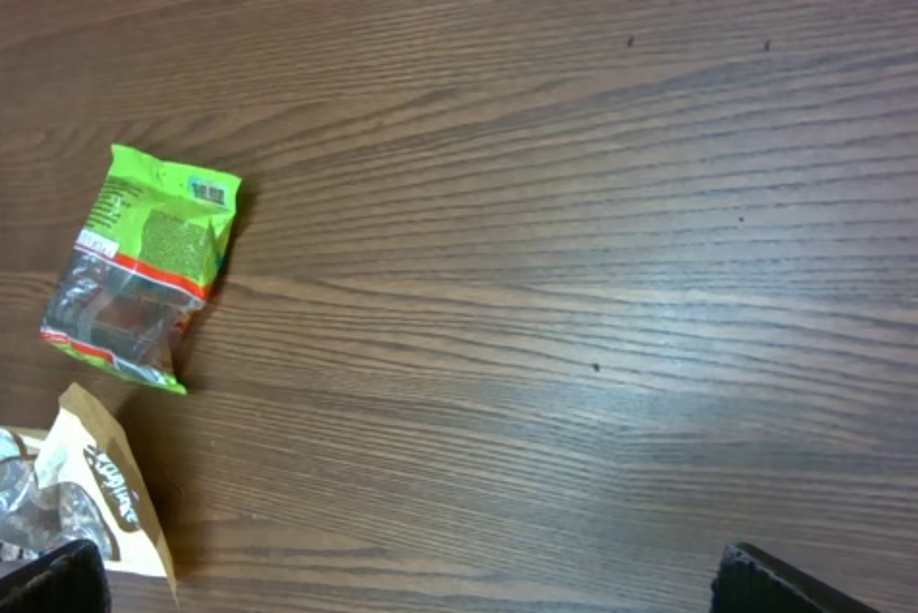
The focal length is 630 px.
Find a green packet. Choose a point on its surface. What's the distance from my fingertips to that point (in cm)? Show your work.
Where the fingertips would meet: at (404, 575), depth ≈ 9.5 cm
Green packet: at (138, 277), depth ≈ 43.9 cm
Forward = object depth - fingertip depth = 43.9 - 9.5 = 34.4 cm
Right of the fingertips ≈ -18.8 cm
Down from the fingertips ≈ -8.2 cm
Straight-line distance = sqrt(forward^2 + right^2 + down^2) = sqrt(34.4^2 + (-18.8)^2 + (-8.2)^2) = 40.1 cm
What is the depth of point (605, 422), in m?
0.34
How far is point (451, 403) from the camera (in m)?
0.37
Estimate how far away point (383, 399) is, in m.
0.39
